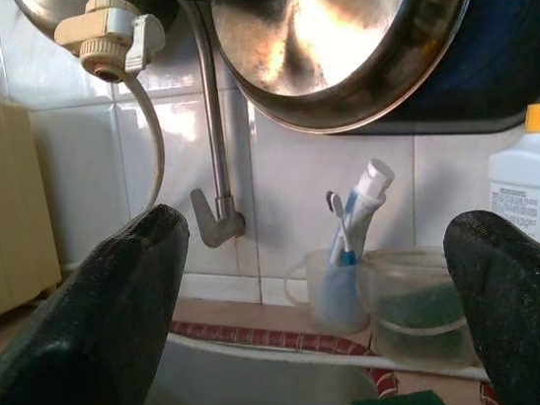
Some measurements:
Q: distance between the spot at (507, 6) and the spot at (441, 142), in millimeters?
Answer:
138mm
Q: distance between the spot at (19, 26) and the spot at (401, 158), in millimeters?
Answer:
566mm
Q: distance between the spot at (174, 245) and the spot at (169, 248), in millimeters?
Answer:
3mm
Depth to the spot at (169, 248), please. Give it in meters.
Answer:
0.087m
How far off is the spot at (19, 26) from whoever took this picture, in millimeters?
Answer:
581mm
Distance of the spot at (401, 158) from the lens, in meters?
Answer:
0.435m
